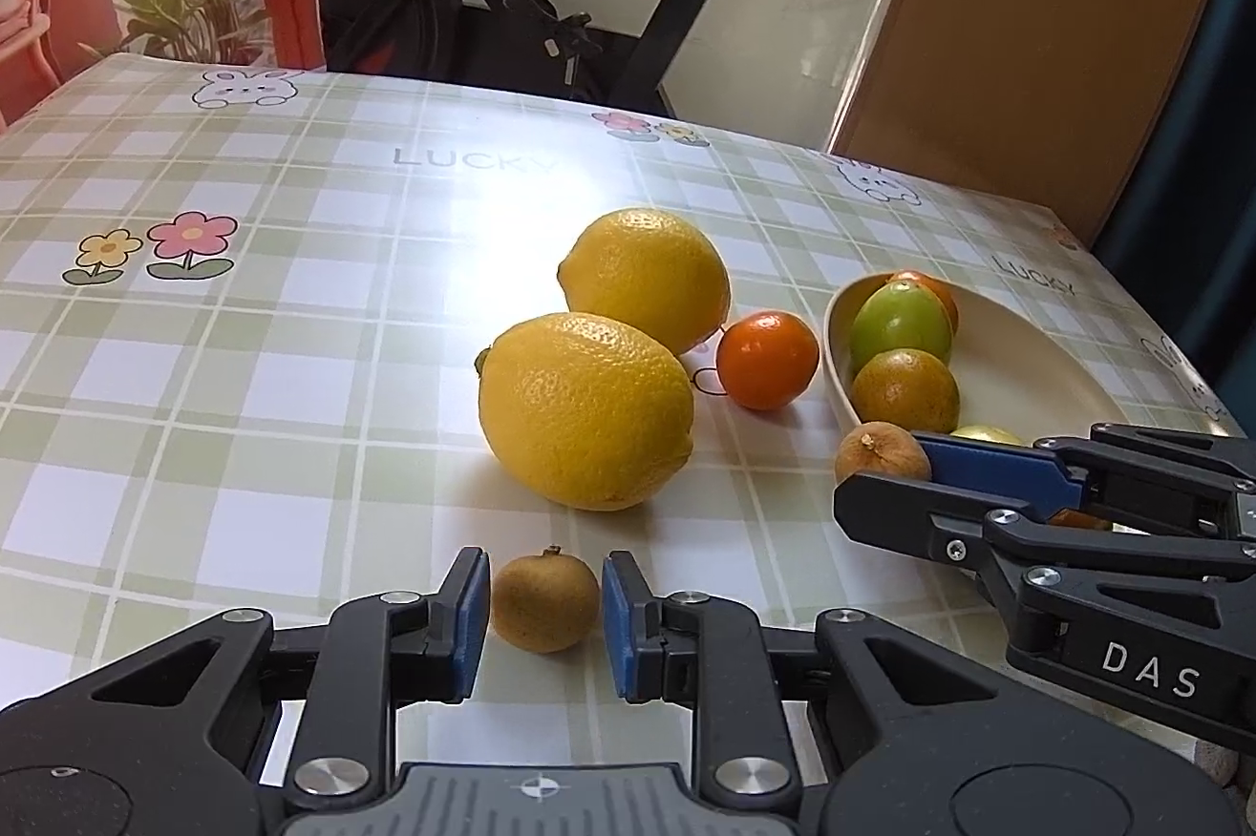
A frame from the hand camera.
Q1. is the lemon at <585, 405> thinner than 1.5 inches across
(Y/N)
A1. N

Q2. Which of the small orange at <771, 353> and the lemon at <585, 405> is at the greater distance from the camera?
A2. The small orange is the more distant one.

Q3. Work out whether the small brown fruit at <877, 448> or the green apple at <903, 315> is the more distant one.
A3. The green apple is farther.

